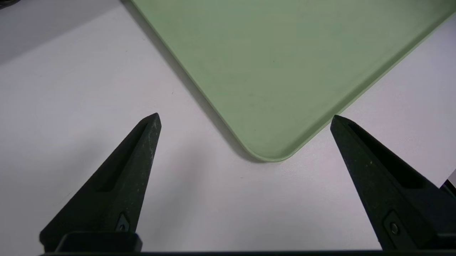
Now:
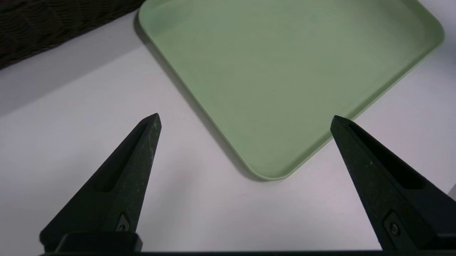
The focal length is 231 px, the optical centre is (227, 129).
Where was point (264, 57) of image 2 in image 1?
[263, 23]
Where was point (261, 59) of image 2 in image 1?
[260, 26]
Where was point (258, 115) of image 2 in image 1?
[257, 90]
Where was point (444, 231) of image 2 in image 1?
on the gripper
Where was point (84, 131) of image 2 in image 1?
[59, 110]
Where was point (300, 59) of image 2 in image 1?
[303, 27]
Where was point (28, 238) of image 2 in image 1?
[0, 232]
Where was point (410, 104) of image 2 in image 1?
[418, 78]
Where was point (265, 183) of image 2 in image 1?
[264, 165]
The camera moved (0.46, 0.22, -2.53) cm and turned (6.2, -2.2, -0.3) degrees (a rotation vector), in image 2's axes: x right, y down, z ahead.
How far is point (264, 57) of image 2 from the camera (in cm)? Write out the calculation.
Match in image 1: (263, 23)
Lens distortion: small
Without the rotation = (263, 23) rotated by (-6.2, 2.2, 0.3) degrees = (271, 52)
Shift in x = 271 − 264 = 7 px, too small to triangulate
Estimated depth ≈ 29.5 cm
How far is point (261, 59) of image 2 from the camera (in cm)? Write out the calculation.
Match in image 1: (260, 26)
Lens distortion: small
Without the rotation = (260, 26) rotated by (-6.2, 2.2, 0.3) degrees = (268, 54)
Shift in x = 268 − 261 = 7 px, too small to triangulate
Estimated depth ≈ 29.4 cm
